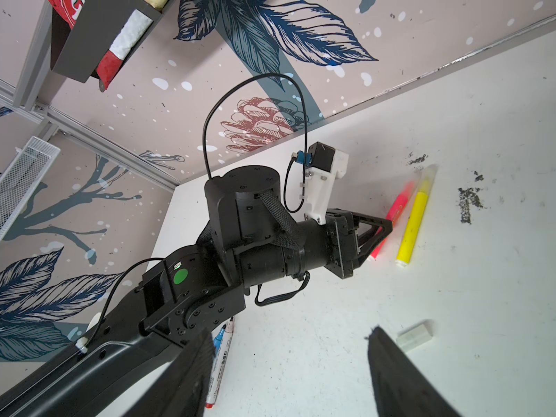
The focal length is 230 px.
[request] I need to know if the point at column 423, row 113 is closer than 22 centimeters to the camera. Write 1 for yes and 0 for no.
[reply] 0
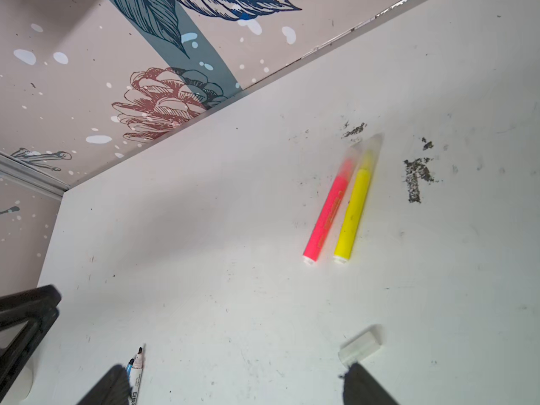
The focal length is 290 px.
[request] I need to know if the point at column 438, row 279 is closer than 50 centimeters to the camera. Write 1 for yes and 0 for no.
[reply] 1
